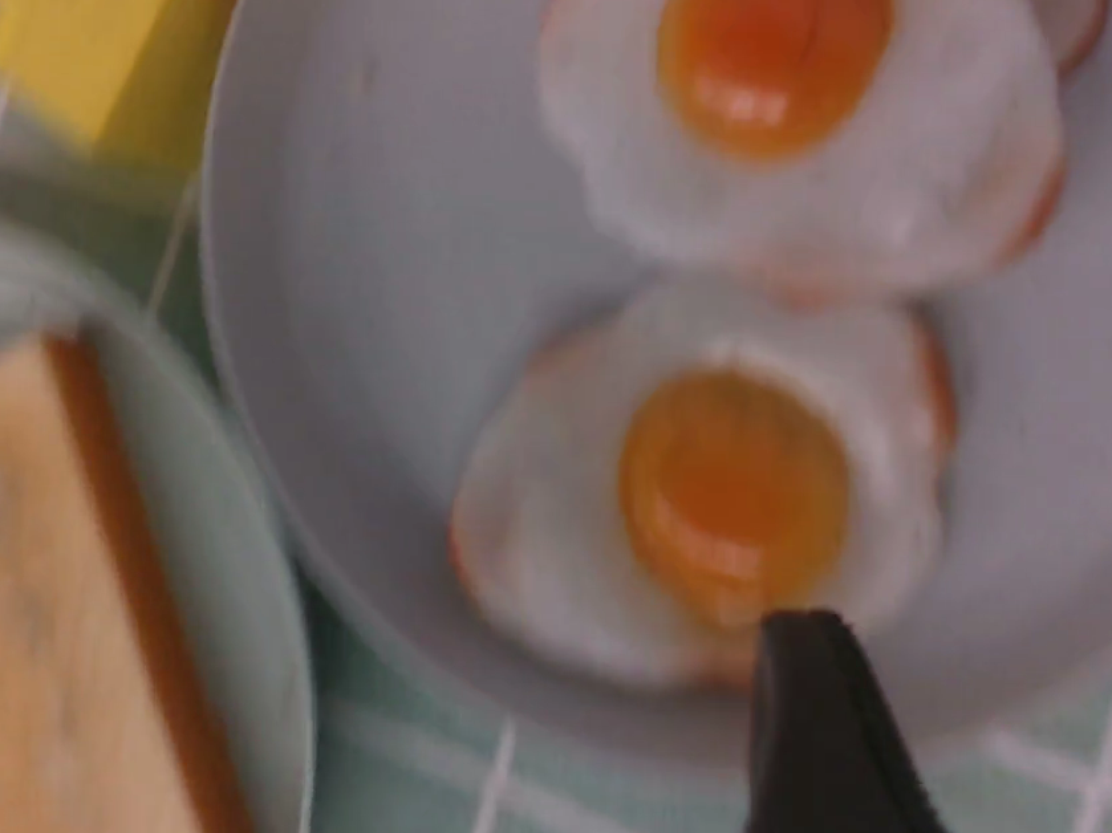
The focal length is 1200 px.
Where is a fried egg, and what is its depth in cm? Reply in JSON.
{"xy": [703, 468], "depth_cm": 21.3}
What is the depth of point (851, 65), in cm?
20.5
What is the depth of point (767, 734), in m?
0.09
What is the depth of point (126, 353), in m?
0.24
